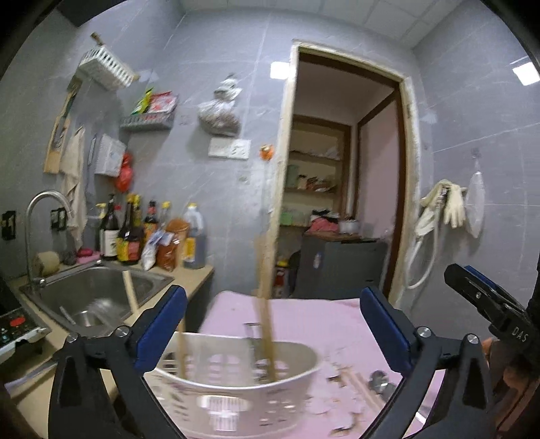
Input: How far does the surface at <208, 136> lie from the point of view of this shot?
Options: 0.42 m | 0.82 m | 0.22 m
Output: 0.82 m
Input: Tell me the distance from the viewpoint to the surface at <291, 401>.
Options: 0.15 m | 0.29 m
Output: 0.15 m
Input: In terms of distance from the camera, does the surface at <350, 153> exceed the surface at <408, 185>?
Options: No | Yes
Output: Yes
Input: How far from the camera would you say the surface at <260, 76> is?
Options: 1.15 m | 0.81 m | 0.56 m
Output: 0.81 m
